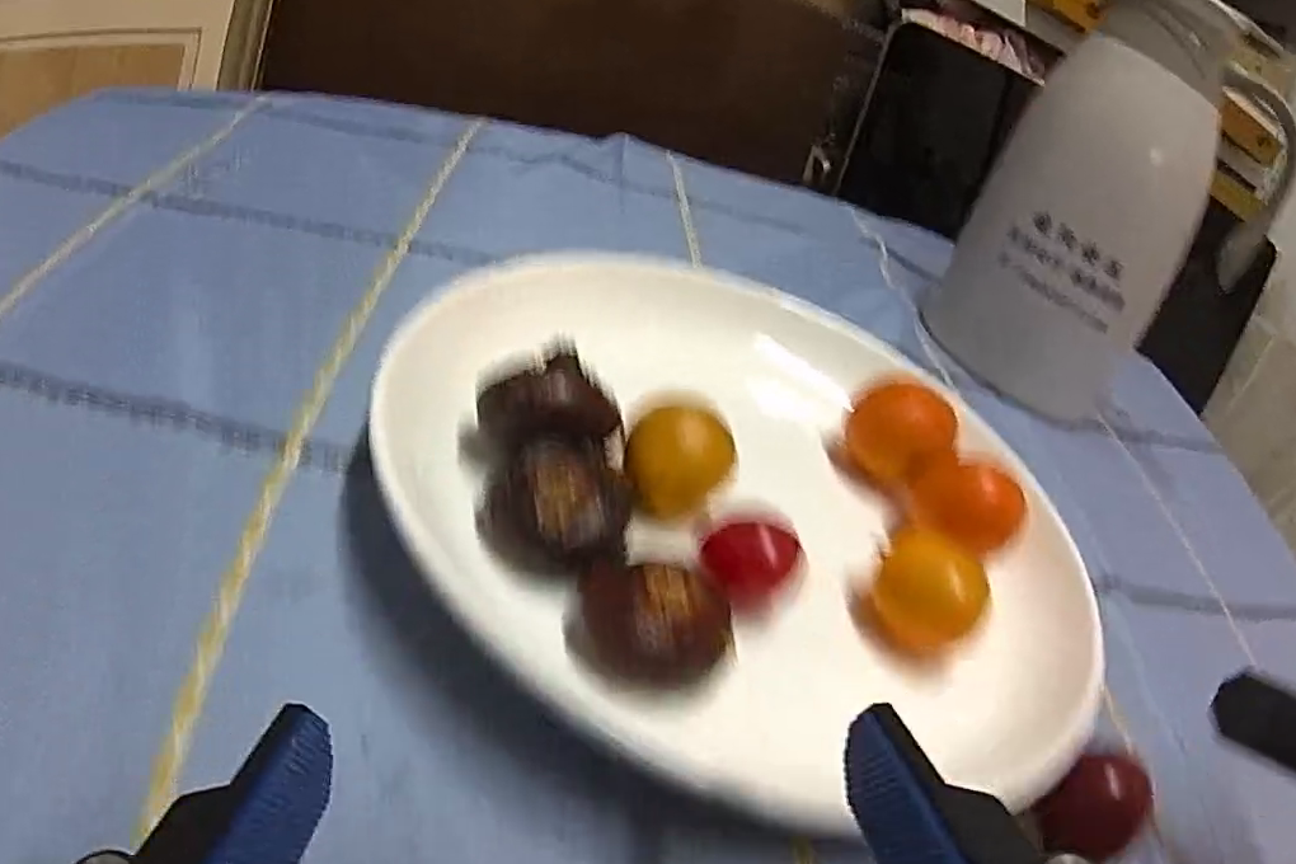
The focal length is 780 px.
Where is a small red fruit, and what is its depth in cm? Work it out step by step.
Pixel: (747, 558)
Edges: (725, 521), (781, 592)
Apparent size = √((781 − 725)² + (592 − 521)²) = 90 px
True size ≈ 2.5 cm
Depth = focal length × true size ÷ apparent size = 780 × 2.5 ÷ 90 = 21.7 cm
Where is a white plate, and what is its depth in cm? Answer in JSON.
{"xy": [764, 339], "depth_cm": 33.9}
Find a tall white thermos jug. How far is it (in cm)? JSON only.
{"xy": [1069, 238], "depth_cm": 36.6}
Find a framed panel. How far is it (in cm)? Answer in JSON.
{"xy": [90, 47], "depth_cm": 82.0}
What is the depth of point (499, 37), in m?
0.948
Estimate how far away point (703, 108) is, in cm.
103.3
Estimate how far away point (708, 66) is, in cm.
99.4
